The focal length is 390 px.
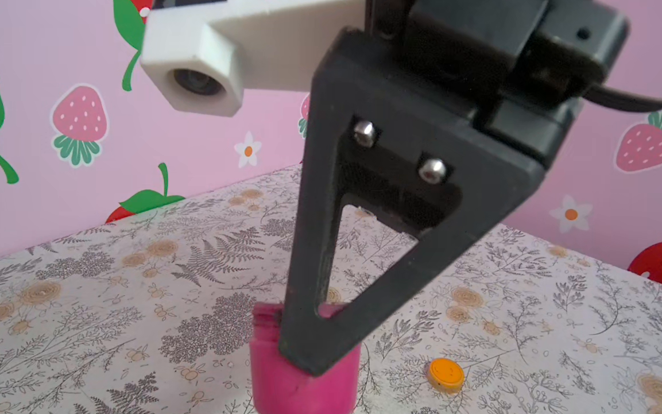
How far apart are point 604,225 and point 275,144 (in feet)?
2.033

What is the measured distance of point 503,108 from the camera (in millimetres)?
91

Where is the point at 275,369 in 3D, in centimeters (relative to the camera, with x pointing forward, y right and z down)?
(9.9, -1.5, 4.1)

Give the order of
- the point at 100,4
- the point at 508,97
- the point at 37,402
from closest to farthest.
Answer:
the point at 508,97
the point at 37,402
the point at 100,4

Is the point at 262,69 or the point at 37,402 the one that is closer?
the point at 262,69

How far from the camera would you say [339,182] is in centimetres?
10.4

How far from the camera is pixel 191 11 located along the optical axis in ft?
0.429

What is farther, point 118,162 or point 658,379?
point 118,162

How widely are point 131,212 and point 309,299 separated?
0.621 metres

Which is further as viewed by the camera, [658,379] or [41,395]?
[658,379]

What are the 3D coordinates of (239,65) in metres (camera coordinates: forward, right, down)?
(0.142, -0.033, -0.046)

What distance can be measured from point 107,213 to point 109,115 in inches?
5.54

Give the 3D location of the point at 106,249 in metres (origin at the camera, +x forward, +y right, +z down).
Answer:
(0.501, -0.299, 0.055)

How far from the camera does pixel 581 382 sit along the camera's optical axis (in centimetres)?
37.7

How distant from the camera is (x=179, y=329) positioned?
383 millimetres

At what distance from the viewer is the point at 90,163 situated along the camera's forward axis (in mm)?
564

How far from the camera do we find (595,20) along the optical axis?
0.086m

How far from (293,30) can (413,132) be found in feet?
0.197

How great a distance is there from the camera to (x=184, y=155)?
26.52 inches

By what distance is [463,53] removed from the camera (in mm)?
87

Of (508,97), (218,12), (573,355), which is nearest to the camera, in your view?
(508,97)

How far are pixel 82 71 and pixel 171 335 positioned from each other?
36.7 centimetres

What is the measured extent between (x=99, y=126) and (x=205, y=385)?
0.409m
